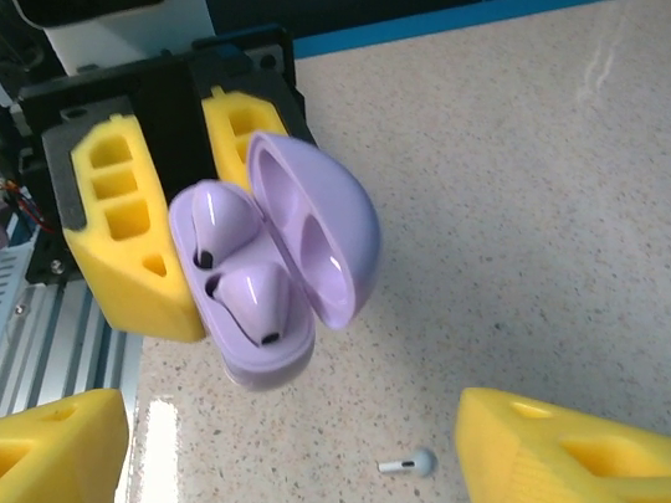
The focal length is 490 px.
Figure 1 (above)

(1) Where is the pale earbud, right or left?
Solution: left
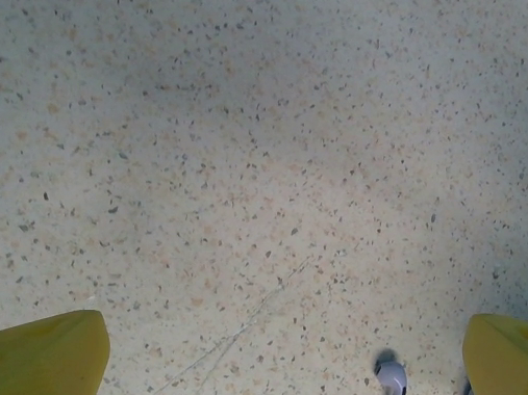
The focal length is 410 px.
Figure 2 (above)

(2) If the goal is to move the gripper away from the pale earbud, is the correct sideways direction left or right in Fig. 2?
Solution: left
